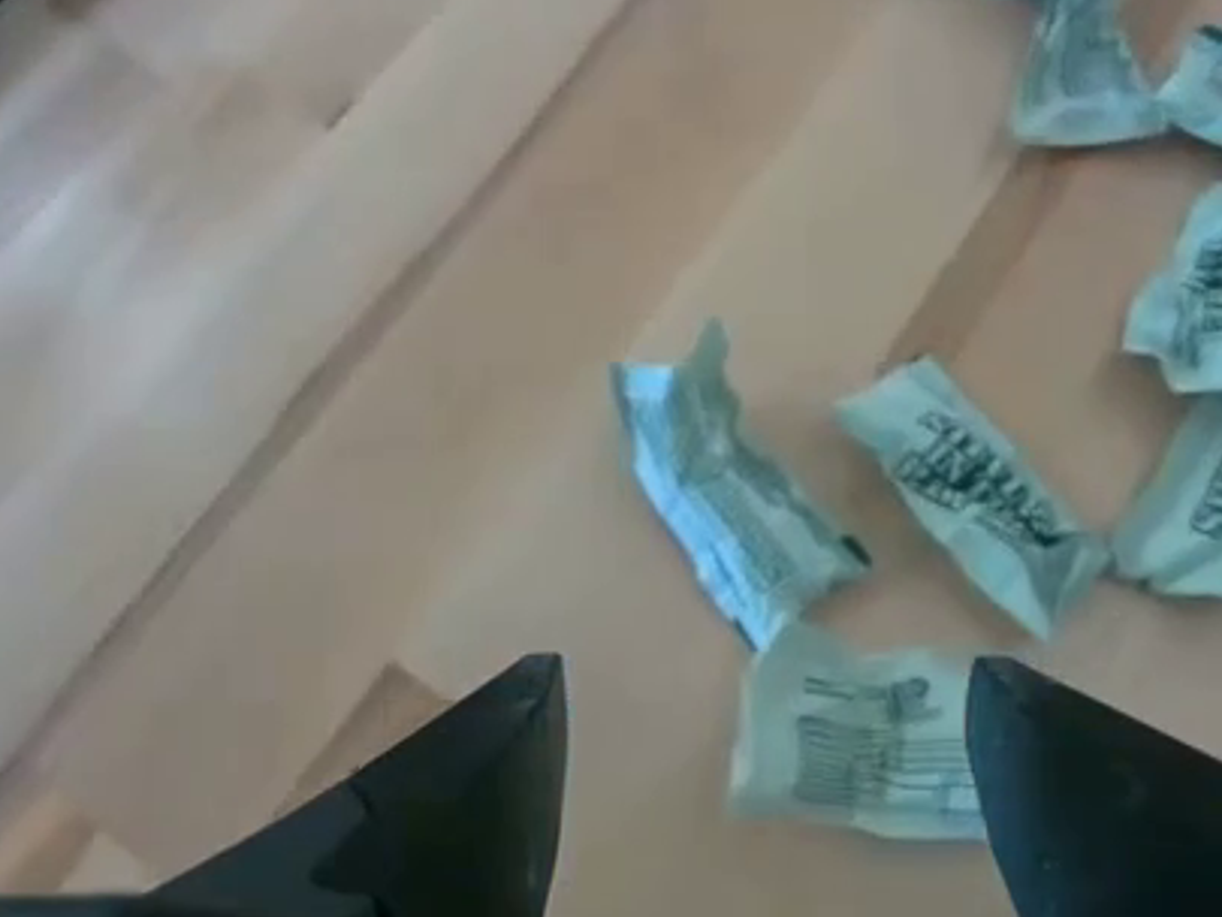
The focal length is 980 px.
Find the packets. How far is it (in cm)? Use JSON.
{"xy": [855, 740], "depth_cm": 16.4}
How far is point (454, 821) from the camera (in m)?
0.069
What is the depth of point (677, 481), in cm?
17.2
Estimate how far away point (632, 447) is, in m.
0.186
